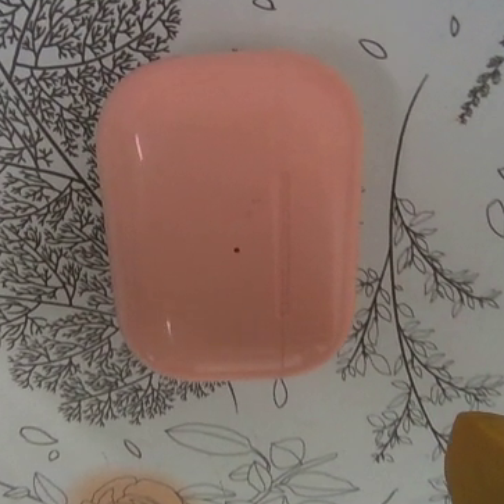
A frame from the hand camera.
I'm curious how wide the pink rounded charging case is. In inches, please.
1.8 inches.
